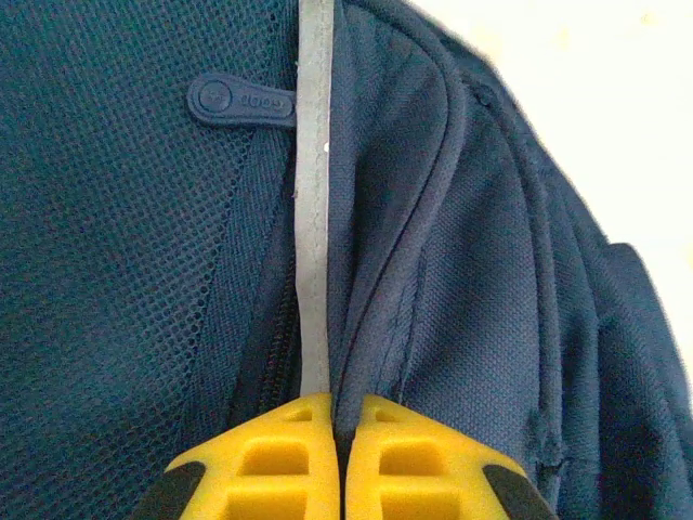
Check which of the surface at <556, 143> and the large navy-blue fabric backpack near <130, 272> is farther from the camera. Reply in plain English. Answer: The surface at <556, 143> is deeper.
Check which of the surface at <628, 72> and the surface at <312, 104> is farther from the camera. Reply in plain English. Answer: The surface at <628, 72> is deeper.
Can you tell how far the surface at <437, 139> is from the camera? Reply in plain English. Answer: Somewhere near 9.5 cm.
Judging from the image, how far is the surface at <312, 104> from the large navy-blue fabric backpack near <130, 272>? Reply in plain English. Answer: ~6.0 cm
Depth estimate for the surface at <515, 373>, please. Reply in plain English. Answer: Somewhere near 9.7 cm.
